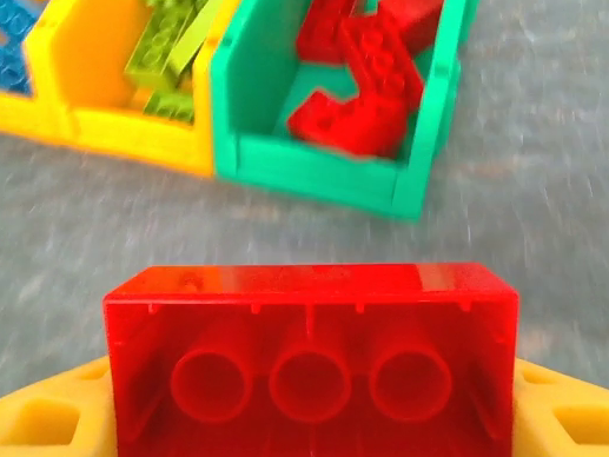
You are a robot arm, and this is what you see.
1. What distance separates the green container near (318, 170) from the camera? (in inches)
9.6 inches
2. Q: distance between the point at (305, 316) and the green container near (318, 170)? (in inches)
7.0 inches
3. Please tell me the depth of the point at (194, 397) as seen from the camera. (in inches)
3.0 inches
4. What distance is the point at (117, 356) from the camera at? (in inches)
2.9 inches
